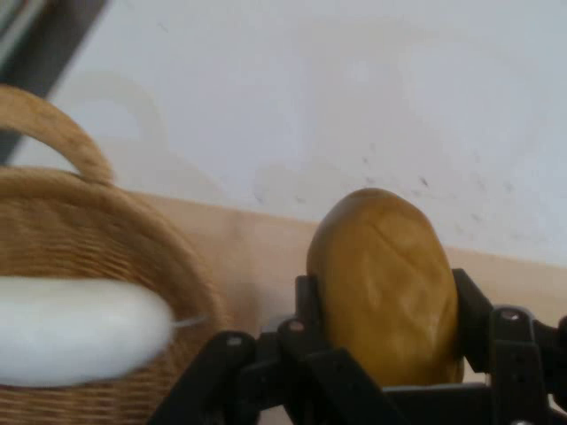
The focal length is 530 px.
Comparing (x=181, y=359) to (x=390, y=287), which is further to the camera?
(x=181, y=359)

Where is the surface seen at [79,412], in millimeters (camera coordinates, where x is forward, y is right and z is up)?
(314, -119, -116)

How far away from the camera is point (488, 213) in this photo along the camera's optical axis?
1.230ft

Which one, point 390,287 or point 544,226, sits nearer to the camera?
point 390,287

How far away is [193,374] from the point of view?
0.386 ft

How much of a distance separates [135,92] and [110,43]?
5.5 cm

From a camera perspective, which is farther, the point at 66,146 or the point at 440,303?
the point at 66,146

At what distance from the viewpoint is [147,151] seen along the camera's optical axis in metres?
0.40

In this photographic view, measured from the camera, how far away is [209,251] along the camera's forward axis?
14.22 inches

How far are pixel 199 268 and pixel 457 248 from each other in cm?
18.0

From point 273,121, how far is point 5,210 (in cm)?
19.1

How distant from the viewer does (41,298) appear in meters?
0.29

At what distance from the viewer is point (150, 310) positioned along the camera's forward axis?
0.30 m

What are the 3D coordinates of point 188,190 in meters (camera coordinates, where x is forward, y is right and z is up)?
(0.381, -0.068, 0.015)

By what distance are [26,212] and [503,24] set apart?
1.282ft

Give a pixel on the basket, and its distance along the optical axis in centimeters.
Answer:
[79, 258], 33.1 centimeters

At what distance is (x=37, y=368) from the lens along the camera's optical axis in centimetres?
28.4

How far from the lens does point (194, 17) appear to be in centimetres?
45.2
